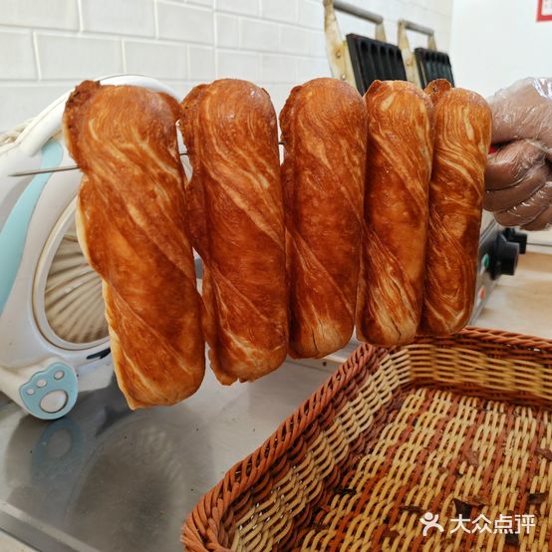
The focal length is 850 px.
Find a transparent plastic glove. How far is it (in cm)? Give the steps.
Pixel: (520, 154)
Endpoints: (518, 224), (524, 79)
Apparent size = sqrt((524 - 518)**2 + (224 - 79)**2) = 145 px
Real size ~ 9.5 cm
Distance = focal length * real size / apparent size = 850 * 9.5 / 145 = 55.7 cm
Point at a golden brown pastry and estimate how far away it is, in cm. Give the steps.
Pixel: (138, 236)
Endpoints: (112, 87), (168, 404)
Apparent size = sqrt((168 - 112)**2 + (404 - 87)**2) = 322 px
Real size ~ 15.5 cm
Distance = focal length * real size / apparent size = 850 * 15.5 / 322 = 40.9 cm
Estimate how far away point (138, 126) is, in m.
0.40
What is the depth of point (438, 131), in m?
0.48
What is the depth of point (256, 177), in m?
0.42
